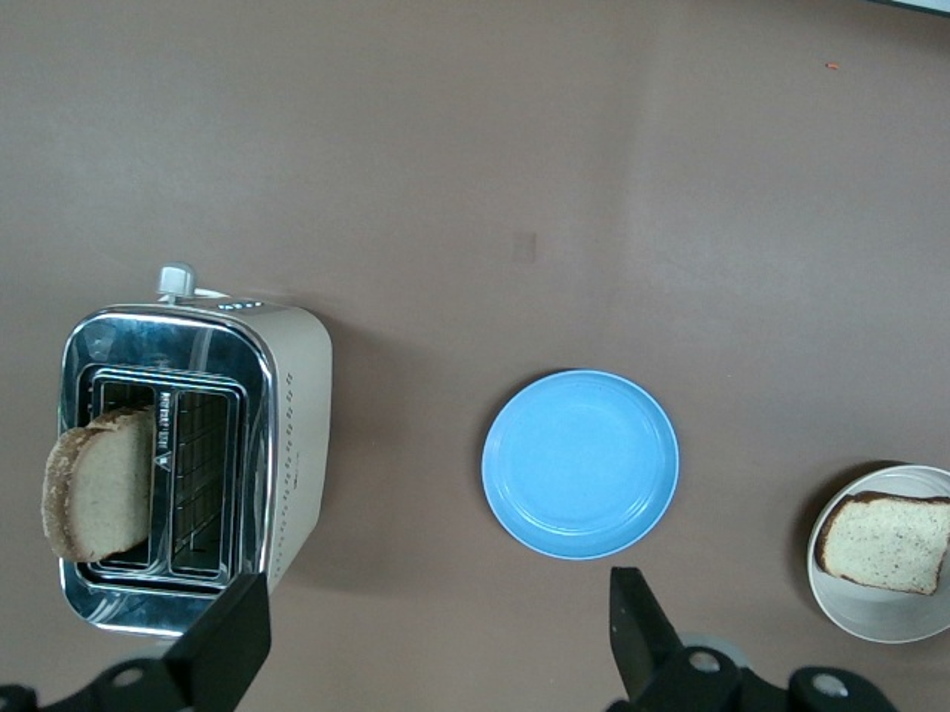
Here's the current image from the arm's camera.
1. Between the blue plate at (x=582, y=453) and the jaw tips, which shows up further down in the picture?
The jaw tips.
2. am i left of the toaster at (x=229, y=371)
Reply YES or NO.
NO.
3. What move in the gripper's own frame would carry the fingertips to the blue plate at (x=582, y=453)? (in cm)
11.5 cm right, 6.9 cm down, 42.6 cm forward.
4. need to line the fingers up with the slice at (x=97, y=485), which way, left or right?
Left.
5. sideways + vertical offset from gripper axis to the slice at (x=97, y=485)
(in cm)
24.7 cm left, 4.0 cm down.
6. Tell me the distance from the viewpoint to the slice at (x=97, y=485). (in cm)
Approximately 38.3 cm.
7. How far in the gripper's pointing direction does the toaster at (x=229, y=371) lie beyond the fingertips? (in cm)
Approximately 23.9 cm.
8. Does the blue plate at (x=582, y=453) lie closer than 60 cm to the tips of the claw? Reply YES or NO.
YES.
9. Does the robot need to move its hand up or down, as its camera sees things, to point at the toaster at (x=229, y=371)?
Up.
